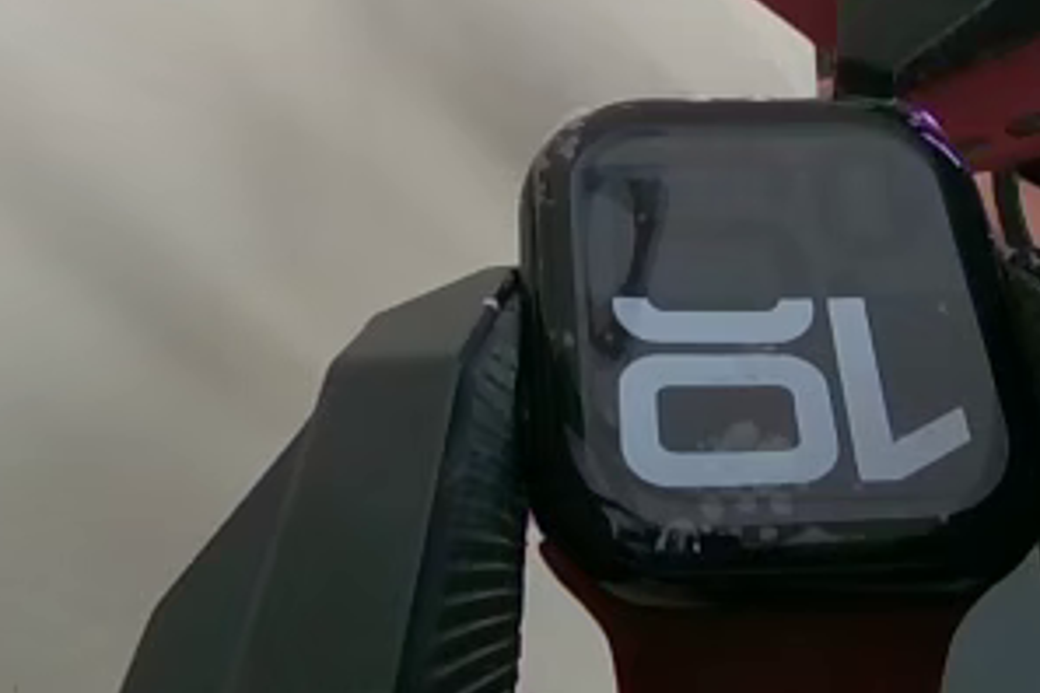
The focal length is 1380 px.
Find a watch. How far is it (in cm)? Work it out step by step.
Position in the image: (782, 432)
Edges: (548, 556), (1017, 556)
Apparent size = 1017 - 548 = 469 px
Real size ≈ 2.9 cm
Depth = focal length · real size / apparent size = 1380 · 2.9 / 469 = 8.5 cm
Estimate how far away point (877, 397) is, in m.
0.088
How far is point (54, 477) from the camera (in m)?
0.147
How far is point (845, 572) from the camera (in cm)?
8.2
